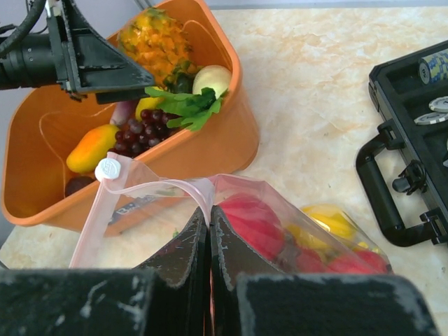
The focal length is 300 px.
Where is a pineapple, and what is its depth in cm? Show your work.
Position in the image: (152, 41)
Endpoints: (132, 19), (191, 75)
Size in pixels = √((191 - 132)² + (75 - 19)²) = 81 px
True size ≈ 11.2 cm
Depth = focal length × true size / size in pixels = 300 × 11.2 / 81 = 41.5 cm
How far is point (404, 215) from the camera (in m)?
0.361
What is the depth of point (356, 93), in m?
0.464
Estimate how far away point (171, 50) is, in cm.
43.0
